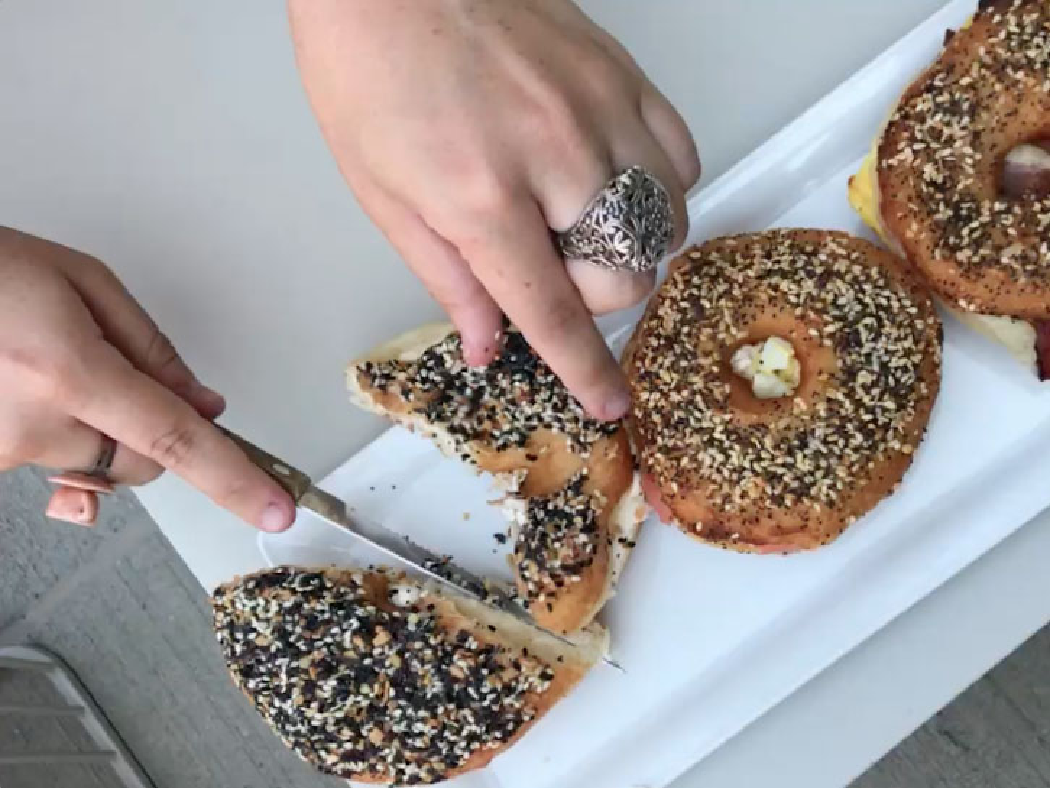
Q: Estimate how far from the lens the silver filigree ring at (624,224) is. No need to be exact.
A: ~0.44 meters
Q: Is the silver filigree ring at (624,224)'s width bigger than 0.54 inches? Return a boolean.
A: true
